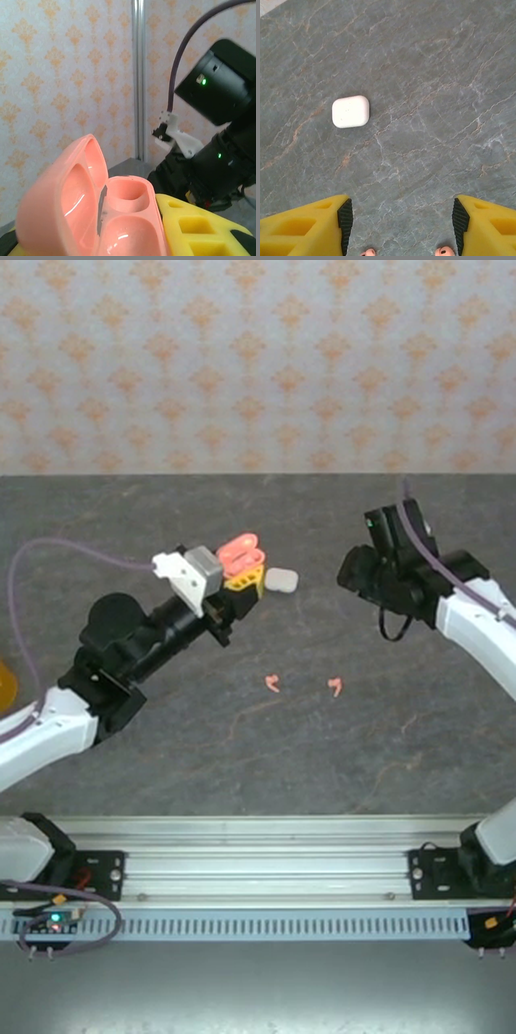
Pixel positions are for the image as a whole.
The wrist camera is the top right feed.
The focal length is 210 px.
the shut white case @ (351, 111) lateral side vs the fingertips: left
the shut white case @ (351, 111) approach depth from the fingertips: 20.6 cm
